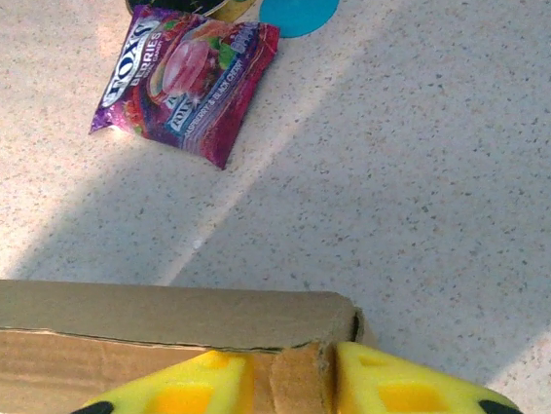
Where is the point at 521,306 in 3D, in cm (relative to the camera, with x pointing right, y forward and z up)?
(14.0, 20.9, -5.7)

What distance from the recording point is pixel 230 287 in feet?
0.89

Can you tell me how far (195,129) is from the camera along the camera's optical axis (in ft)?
0.98

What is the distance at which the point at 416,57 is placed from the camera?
0.29 m

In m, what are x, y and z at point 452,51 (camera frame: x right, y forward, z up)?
(0.133, 0.284, 0.117)

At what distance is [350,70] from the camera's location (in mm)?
306

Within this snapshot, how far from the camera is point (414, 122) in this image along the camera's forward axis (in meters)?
0.27

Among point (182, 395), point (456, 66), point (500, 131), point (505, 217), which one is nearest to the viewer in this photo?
point (182, 395)

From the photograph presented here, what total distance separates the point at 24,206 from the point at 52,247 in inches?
2.55

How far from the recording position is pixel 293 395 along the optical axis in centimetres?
8.2

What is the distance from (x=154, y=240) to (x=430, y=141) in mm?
222

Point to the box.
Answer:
[160,315]

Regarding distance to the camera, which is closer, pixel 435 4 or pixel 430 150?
pixel 430 150

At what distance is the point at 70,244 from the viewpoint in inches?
13.10

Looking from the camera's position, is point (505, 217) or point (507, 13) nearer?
point (505, 217)

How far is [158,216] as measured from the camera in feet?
1.03

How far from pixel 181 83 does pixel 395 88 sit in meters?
0.17

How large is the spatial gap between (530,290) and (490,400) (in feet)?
0.61
